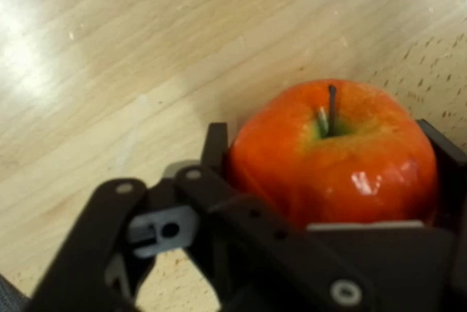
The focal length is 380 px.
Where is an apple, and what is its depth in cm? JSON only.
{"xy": [333, 163], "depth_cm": 11.1}
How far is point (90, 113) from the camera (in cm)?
16.1
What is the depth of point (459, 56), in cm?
16.5
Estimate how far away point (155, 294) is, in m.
0.19
